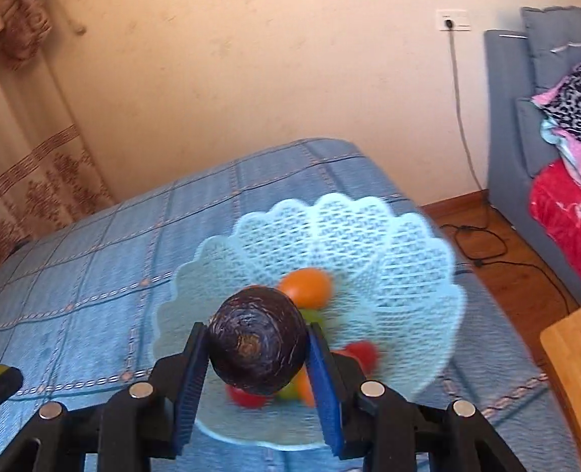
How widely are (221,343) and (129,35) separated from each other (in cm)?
116.2

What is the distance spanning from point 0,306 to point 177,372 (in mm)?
564

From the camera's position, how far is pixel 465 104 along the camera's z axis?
1.13m

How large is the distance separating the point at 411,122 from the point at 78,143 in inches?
51.91

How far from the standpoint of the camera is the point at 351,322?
0.23m

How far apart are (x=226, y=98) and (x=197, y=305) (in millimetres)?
966

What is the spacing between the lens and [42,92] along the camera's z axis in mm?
772

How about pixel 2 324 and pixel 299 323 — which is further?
pixel 2 324

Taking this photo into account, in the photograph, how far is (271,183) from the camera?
0.44 meters

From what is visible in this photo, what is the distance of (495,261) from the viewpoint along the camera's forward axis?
3.736ft

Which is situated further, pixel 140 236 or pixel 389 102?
pixel 389 102

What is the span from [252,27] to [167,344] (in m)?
1.06

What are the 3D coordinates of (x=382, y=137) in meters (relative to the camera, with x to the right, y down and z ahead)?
(0.382, -0.401, 1.188)

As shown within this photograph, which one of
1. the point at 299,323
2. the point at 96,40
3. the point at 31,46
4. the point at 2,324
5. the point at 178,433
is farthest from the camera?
the point at 96,40

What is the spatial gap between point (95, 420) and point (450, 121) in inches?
57.57

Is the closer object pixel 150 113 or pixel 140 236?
pixel 140 236

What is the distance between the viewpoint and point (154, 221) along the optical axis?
458 millimetres

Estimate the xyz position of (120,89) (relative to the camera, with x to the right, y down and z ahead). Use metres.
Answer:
(-0.600, -0.554, 0.923)

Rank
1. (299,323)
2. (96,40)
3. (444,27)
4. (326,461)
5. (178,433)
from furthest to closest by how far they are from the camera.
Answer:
1. (444,27)
2. (96,40)
3. (326,461)
4. (299,323)
5. (178,433)

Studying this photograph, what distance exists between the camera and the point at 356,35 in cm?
94.6

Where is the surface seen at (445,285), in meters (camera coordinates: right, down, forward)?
(0.101, 0.030, 0.181)

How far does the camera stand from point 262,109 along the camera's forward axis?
42.05 inches

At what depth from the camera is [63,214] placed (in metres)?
0.75
